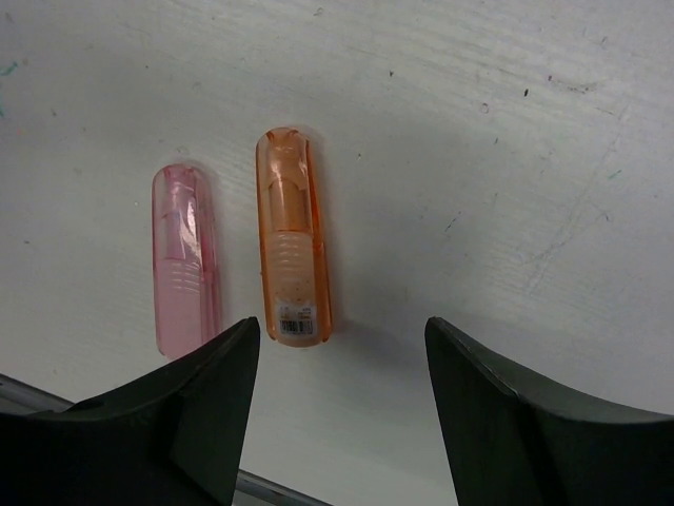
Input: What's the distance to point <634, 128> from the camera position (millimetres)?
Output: approximately 137 millimetres
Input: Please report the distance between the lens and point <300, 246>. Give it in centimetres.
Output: approximately 15.6 centimetres
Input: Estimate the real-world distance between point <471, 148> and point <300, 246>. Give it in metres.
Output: approximately 0.071 metres
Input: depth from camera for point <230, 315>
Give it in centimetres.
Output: approximately 18.3 centimetres
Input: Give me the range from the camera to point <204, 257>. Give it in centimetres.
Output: approximately 16.9 centimetres
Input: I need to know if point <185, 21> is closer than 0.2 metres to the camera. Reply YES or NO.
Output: YES
